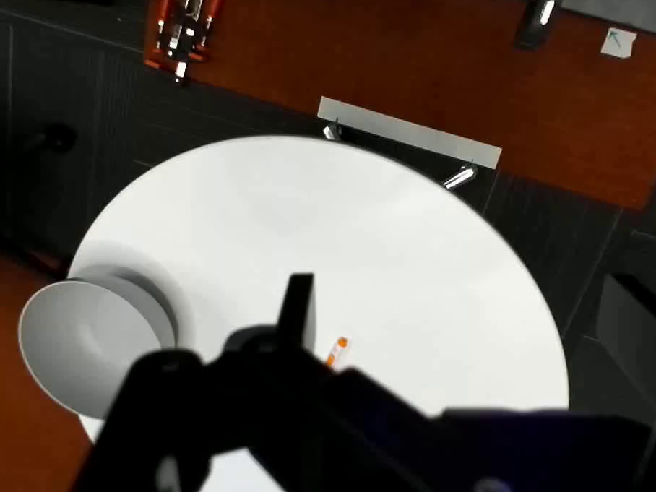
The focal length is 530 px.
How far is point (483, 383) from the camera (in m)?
0.577
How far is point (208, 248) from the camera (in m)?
0.576
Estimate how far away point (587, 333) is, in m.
1.412
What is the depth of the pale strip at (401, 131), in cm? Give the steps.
Real span ≈ 45.8 cm
Edge pixels: (317, 107), (498, 159)
Span in pixels = √((498 - 317)² + (159 - 107)²) = 188 px
Distance = focal length × real span / span in pixels = 530 × 45.8 / 188 = 129.1 cm
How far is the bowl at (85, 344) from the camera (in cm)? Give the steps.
Real span ≈ 12.8 cm
Edge pixels: (40, 387), (123, 298)
Span in pixels = √((123 - 40)² + (387 - 298)²) = 122 px
Distance = focal length × real span / span in pixels = 530 × 12.8 / 122 = 55.6 cm
